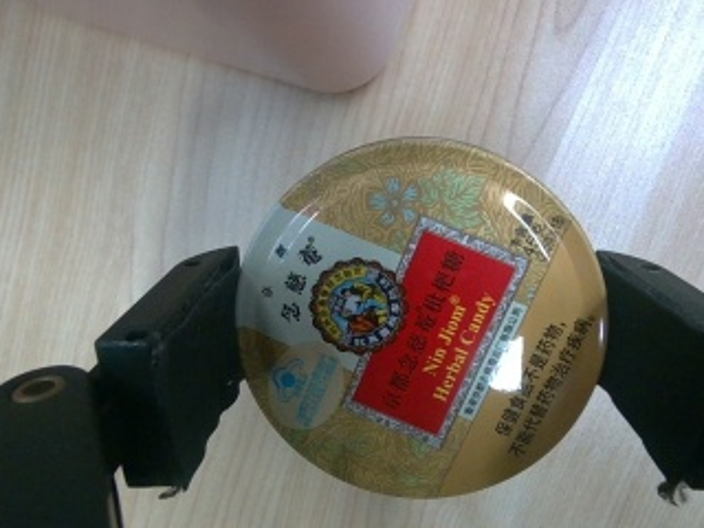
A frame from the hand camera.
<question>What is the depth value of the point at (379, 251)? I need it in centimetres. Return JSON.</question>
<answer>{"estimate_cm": 8.4}</answer>
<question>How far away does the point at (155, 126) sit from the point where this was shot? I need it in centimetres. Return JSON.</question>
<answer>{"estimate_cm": 18.6}</answer>
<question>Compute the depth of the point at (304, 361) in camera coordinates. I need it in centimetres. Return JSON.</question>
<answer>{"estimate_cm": 9.0}</answer>
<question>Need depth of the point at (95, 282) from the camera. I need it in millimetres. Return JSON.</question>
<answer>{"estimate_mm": 202}</answer>
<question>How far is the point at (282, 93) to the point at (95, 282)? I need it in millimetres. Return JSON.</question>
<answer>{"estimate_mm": 110}</answer>
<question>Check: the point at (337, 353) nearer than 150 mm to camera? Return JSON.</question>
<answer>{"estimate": true}</answer>
